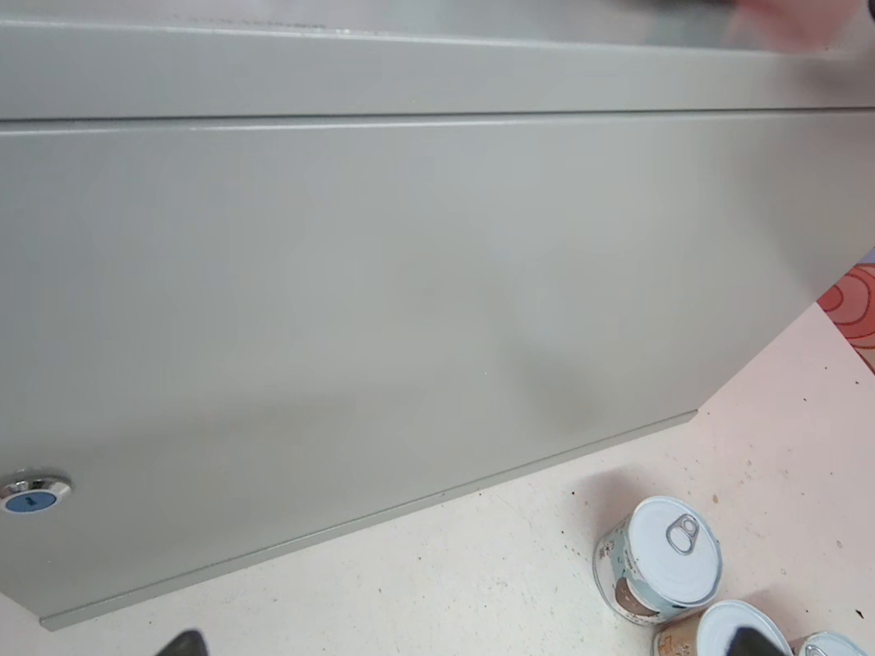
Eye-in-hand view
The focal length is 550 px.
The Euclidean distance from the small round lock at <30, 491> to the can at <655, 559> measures 367 mm.
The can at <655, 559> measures 94 mm across.
